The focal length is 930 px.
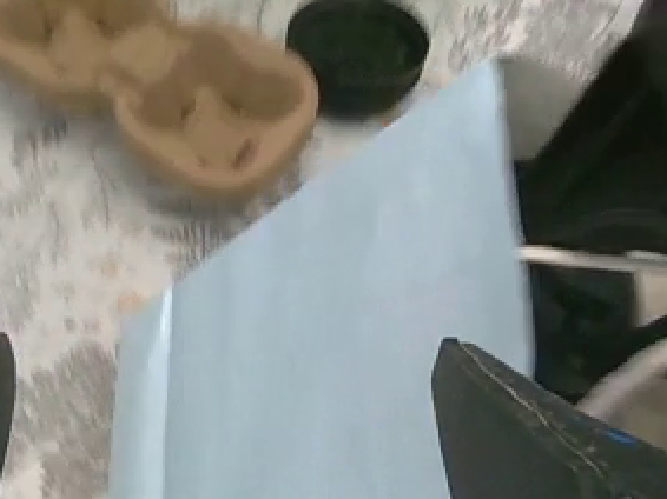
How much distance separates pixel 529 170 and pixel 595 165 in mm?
27

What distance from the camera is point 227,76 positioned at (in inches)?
22.48

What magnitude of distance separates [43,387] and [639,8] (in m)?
0.46

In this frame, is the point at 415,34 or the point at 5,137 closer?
the point at 5,137

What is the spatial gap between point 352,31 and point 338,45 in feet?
0.06

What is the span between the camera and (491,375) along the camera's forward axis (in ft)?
0.41

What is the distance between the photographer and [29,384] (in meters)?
0.51

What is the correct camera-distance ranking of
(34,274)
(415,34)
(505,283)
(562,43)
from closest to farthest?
(505,283)
(34,274)
(415,34)
(562,43)

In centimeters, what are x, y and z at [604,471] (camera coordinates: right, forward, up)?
(2.6, 9.3, -2.2)

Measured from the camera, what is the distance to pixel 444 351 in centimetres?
14.7

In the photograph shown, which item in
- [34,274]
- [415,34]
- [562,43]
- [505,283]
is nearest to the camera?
[505,283]

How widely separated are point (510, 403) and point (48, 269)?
0.47 meters

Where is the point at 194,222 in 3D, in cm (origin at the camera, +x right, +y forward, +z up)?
(-8.7, 56.8, 1.7)

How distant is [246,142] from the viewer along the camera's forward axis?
571 millimetres

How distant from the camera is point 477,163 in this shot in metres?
0.28

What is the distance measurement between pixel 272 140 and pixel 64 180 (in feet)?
0.46

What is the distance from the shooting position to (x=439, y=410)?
0.15 m

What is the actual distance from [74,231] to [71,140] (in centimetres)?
6.6

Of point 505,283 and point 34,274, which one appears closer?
point 505,283

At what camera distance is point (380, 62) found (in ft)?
2.01

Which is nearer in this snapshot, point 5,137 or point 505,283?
point 505,283

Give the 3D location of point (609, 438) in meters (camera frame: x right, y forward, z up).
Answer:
(0.030, 0.104, -0.021)

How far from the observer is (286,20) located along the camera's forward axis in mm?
647
